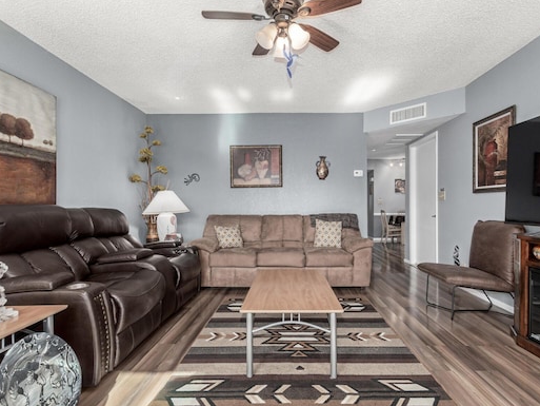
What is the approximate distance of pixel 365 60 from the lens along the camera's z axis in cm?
310

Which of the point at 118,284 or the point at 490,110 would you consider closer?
the point at 118,284

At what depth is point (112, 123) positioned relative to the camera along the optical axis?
407cm

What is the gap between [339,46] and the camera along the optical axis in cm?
286

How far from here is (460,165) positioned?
3936mm

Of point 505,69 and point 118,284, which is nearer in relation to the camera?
point 118,284

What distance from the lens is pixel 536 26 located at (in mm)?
2496

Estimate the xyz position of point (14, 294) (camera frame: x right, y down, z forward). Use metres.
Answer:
(-1.49, 0.54, 1.83)

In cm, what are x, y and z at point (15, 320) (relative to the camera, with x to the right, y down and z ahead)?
(-122, 56, 150)

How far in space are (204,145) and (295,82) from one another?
6.50 ft

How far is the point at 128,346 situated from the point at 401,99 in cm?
437

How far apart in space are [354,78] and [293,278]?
2.45 meters

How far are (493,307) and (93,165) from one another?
4.79 metres

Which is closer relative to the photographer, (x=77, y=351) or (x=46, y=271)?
(x=77, y=351)

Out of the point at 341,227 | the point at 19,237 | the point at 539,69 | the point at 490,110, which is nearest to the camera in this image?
the point at 19,237

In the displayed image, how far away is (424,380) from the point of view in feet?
5.98

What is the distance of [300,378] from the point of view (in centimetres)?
191

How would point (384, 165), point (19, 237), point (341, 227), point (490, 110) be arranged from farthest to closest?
1. point (384, 165)
2. point (341, 227)
3. point (490, 110)
4. point (19, 237)

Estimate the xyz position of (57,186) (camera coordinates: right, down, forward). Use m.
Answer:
(-2.11, -0.16, 3.12)

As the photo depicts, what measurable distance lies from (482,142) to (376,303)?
2283 mm

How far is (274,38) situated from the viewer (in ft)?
7.20

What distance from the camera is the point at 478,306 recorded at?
312cm

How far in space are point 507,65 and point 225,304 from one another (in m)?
3.97
